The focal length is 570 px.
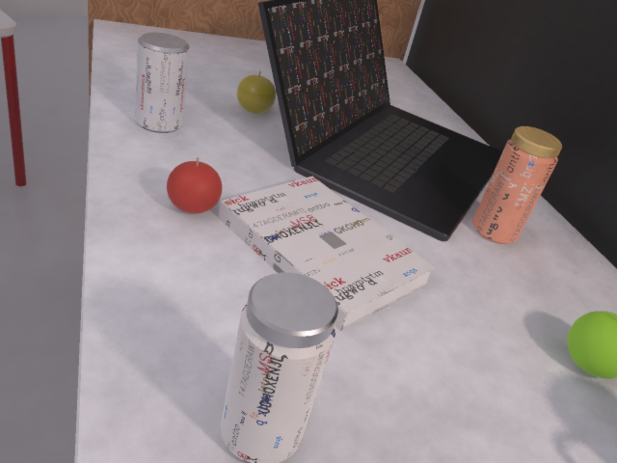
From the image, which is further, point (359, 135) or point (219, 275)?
point (359, 135)

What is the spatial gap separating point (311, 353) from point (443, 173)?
573 millimetres

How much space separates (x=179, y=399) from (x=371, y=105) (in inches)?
26.39

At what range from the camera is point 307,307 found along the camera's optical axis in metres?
0.37

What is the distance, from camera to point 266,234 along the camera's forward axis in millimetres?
623

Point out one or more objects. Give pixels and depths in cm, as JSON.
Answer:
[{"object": "jar", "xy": [517, 184], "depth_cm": 69.9}, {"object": "can", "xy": [161, 82], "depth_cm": 76.3}, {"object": "book", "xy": [327, 245], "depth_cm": 63.0}]

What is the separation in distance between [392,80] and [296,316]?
37.40 inches

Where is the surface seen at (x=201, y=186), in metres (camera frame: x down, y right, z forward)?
(-0.050, -0.118, 0.635)

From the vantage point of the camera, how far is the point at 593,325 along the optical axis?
0.56m

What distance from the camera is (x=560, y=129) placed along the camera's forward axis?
0.91 m

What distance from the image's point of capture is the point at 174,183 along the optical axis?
636mm

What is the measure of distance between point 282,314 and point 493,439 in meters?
0.26

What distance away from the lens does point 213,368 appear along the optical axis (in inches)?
19.35

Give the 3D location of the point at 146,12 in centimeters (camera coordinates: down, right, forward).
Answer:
(-43.5, -32.2, 114.3)

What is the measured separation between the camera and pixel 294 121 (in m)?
0.78

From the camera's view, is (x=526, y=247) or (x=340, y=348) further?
(x=526, y=247)

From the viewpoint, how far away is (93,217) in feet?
2.06

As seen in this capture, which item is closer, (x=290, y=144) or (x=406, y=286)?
(x=406, y=286)
